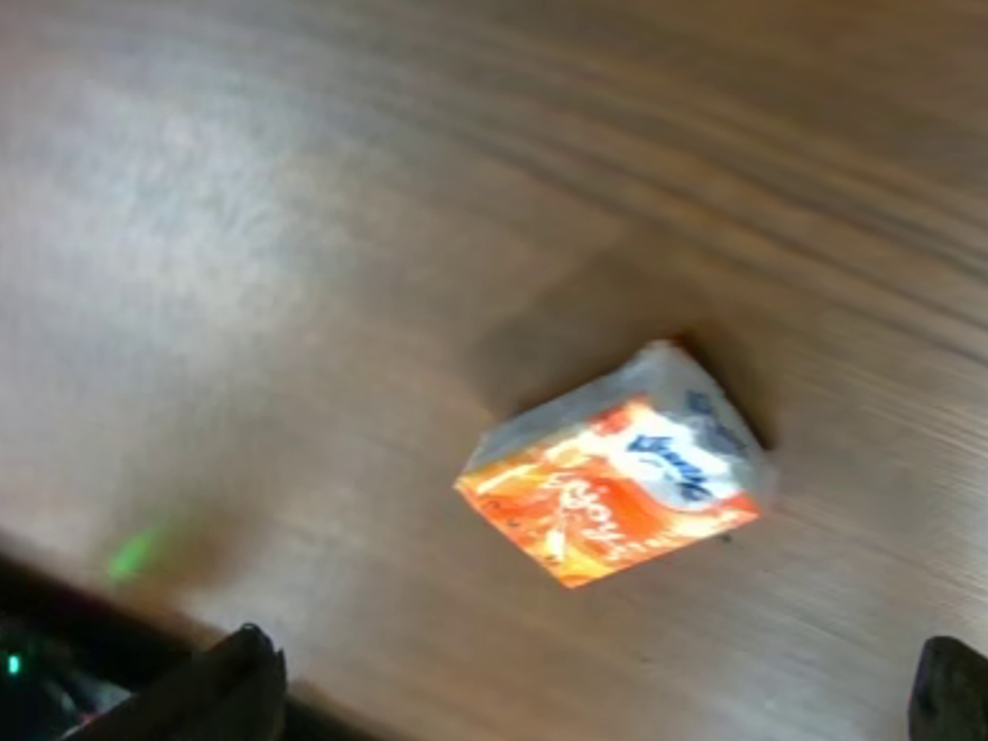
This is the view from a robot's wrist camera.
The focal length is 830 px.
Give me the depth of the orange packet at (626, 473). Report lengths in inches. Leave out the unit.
8

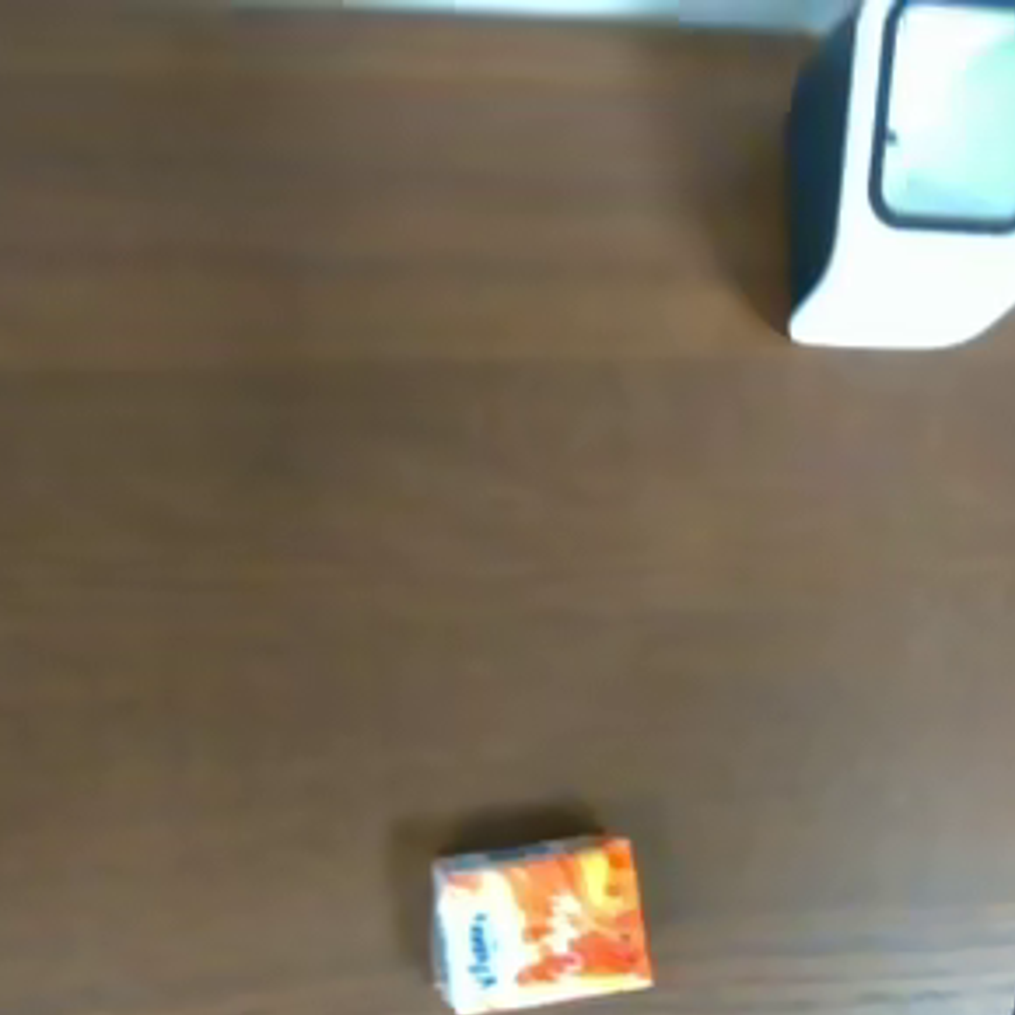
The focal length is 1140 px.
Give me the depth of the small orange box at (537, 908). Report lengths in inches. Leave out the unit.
16

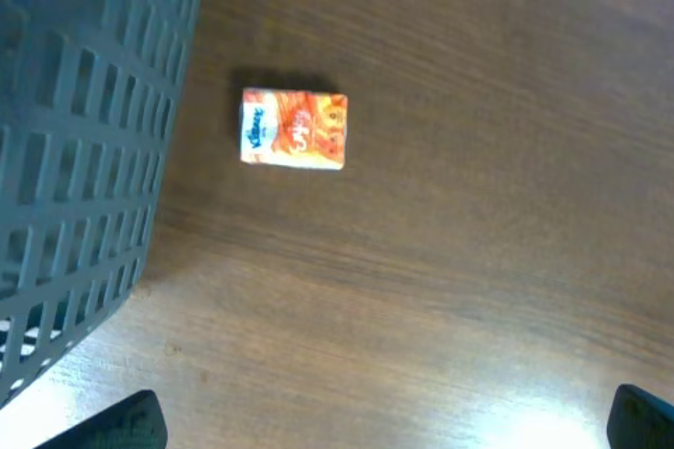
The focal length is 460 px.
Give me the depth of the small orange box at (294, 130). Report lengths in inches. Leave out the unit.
13

